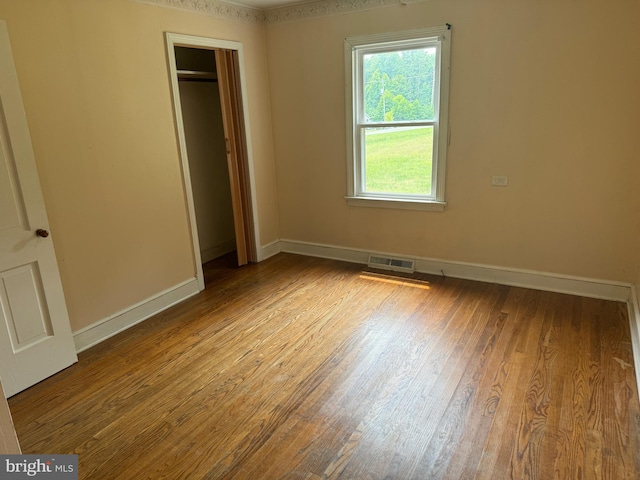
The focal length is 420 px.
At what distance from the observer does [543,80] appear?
3316 mm

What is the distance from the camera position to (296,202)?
4.81m

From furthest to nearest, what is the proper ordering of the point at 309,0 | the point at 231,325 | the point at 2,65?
the point at 309,0
the point at 231,325
the point at 2,65

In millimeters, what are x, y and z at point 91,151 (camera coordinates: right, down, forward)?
(-1587, -614, 2928)

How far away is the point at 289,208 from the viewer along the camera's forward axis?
16.0 feet

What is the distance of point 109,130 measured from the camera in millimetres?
3031

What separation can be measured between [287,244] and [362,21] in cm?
249

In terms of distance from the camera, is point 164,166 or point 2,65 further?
point 164,166

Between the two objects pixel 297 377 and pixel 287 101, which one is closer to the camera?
pixel 297 377

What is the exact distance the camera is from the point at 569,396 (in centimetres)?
232

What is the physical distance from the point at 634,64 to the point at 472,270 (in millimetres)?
1993

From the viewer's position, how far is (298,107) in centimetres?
446

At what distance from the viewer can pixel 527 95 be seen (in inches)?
134

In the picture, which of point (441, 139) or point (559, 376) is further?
point (441, 139)

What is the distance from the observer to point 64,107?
2736 mm

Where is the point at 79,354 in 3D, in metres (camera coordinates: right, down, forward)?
(-1.70, 0.81, 2.97)

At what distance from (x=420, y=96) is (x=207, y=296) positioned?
8.75 ft

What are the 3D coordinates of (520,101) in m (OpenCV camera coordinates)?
(1.63, -1.13, 3.43)

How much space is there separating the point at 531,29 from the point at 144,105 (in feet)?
10.0

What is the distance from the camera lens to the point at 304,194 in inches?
186

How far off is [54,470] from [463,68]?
3.86m

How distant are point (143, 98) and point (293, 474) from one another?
282 centimetres

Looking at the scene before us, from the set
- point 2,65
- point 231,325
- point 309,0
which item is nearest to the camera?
point 2,65
